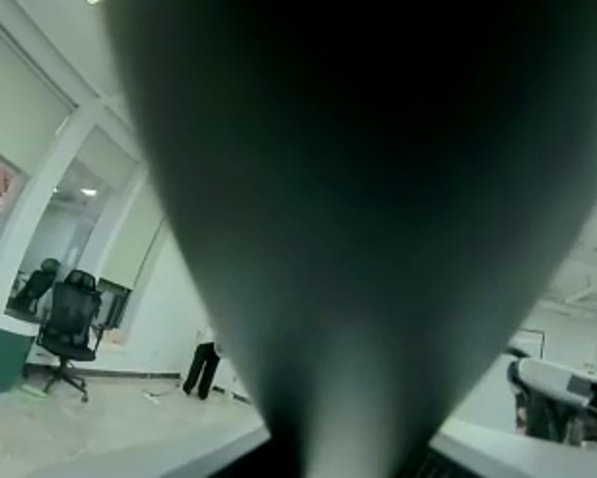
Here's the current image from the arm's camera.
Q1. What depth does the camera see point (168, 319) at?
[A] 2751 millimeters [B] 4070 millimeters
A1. [B]

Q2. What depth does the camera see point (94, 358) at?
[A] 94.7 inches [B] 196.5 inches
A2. [A]

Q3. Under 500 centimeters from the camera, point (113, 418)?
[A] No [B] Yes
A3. [B]

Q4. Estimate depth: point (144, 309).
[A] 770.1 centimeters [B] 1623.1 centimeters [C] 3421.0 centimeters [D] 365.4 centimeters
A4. [D]

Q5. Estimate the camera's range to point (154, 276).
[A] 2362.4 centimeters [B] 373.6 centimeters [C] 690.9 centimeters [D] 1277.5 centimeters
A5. [B]

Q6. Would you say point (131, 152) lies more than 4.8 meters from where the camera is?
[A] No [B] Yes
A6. [A]

